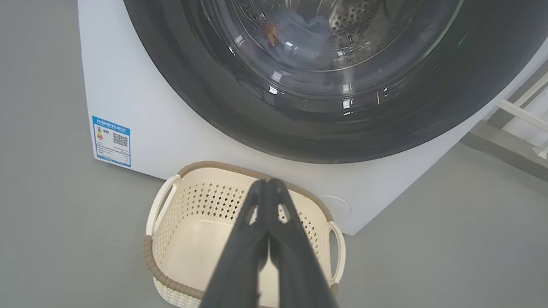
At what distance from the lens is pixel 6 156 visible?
0.491 meters

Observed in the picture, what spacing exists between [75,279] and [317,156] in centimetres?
40.2

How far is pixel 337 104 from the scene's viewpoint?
0.385 m

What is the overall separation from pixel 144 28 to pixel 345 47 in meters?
0.263

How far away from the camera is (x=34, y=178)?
1.584 ft

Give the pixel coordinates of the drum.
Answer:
[356, 18]

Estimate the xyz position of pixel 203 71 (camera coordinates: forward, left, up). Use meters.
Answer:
(0.347, 0.090, 0.106)

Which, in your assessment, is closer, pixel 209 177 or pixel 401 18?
pixel 401 18

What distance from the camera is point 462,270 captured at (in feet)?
2.210

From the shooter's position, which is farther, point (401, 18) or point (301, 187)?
point (301, 187)

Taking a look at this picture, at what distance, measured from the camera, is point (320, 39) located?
0.391 m

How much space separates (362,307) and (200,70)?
0.508 metres

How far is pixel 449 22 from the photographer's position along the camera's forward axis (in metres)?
0.292

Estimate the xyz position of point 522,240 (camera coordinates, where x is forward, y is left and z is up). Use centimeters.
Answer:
(84.4, -77.8, -27.4)

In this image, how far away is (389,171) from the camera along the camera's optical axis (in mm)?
479

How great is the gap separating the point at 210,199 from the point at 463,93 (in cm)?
43.7

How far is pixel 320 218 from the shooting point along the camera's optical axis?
1.644 feet

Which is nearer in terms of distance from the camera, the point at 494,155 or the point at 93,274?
the point at 93,274
